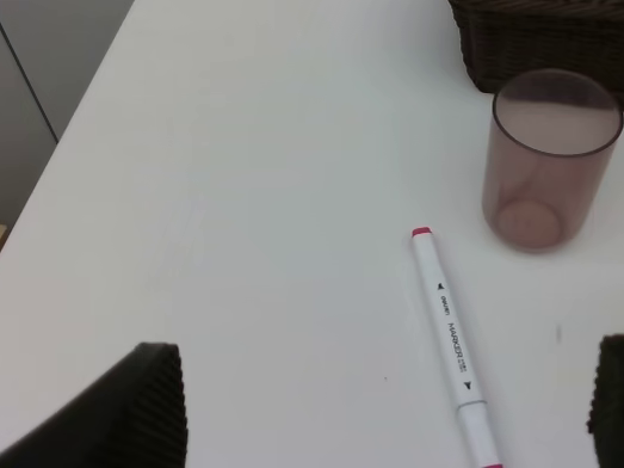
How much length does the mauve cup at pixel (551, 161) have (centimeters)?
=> 10.1 centimetres
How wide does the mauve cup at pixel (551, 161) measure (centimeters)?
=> 5.9 centimetres
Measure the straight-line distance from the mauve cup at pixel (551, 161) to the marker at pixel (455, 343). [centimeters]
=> 10.0 centimetres
